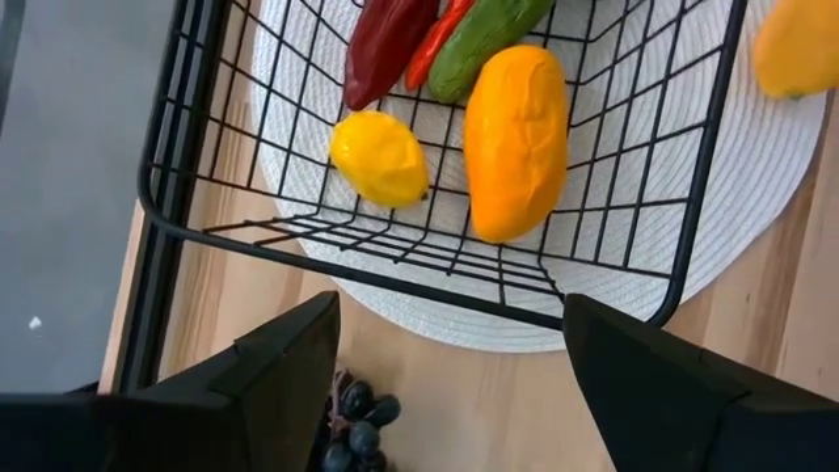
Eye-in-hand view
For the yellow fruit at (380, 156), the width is 66 mm.
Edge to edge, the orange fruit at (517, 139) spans 57 mm.
